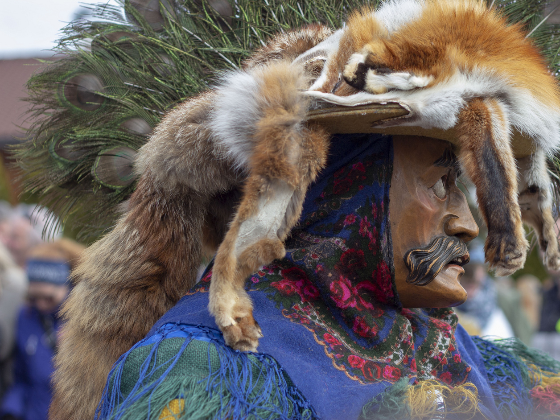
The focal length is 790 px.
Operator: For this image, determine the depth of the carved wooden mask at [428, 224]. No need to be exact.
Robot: 954 mm
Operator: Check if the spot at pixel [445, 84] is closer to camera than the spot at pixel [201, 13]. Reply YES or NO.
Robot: YES
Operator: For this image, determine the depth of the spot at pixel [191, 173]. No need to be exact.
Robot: 902 mm
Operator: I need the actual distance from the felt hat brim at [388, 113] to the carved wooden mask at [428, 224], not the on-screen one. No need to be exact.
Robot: 175 mm
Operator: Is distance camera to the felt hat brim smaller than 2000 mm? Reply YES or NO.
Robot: YES
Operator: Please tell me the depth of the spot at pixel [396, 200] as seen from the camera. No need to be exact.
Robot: 950 mm
